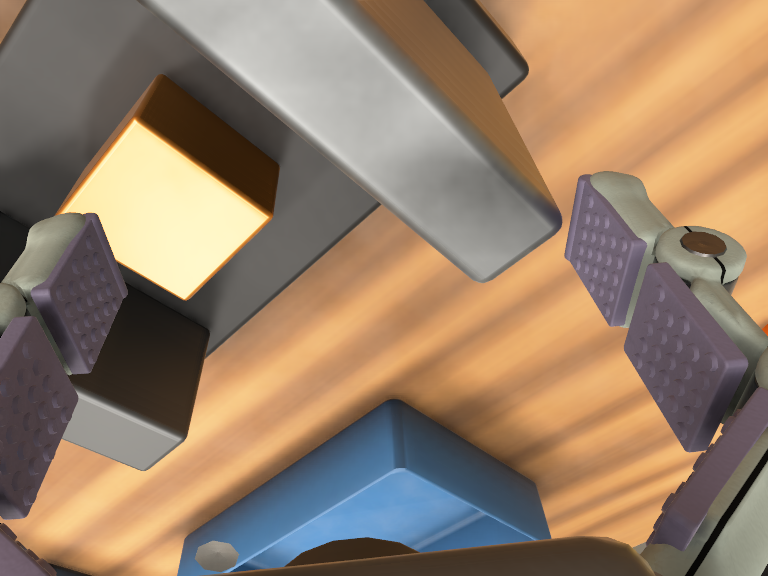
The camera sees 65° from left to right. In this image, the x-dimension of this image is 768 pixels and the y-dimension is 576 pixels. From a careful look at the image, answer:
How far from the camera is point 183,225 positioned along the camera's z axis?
7.50 inches

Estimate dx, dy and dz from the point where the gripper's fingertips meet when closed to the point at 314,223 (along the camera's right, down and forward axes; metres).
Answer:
(-0.018, -0.013, 0.096)

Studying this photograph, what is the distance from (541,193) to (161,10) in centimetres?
8.2

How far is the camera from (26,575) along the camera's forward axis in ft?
0.22

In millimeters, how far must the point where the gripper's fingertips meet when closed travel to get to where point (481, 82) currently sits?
64

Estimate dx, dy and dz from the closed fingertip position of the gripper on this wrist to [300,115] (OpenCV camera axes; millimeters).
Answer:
(-7, -19, -28)

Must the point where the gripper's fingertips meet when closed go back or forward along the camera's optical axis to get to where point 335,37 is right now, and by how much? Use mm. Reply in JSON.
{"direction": "back", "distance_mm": 36}

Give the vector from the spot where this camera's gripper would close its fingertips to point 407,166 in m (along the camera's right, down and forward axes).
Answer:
(0.014, -0.012, -0.019)

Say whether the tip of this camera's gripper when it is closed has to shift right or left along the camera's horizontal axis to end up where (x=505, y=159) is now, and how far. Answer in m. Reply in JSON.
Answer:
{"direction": "right", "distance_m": 0.034}

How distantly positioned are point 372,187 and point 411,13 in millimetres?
50

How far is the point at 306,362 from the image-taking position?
33.0 centimetres

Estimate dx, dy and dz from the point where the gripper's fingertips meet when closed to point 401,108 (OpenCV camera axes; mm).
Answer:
(12, -21, -27)

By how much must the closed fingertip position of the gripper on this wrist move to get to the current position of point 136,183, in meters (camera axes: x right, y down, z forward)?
(-0.066, -0.019, 0.041)

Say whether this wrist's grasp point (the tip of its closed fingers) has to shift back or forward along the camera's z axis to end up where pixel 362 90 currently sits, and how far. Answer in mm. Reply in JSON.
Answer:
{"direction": "back", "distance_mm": 30}

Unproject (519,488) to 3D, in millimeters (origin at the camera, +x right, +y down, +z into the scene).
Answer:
(90, 133, 396)

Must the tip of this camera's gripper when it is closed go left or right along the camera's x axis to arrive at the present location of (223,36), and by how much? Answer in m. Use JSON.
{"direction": "left", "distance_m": 0.018}

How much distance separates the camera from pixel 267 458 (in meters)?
0.39

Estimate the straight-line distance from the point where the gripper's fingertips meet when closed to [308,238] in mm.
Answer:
103

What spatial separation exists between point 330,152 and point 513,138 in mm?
53

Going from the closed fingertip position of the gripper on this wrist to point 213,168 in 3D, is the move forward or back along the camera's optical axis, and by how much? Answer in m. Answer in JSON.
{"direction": "forward", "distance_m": 0.042}
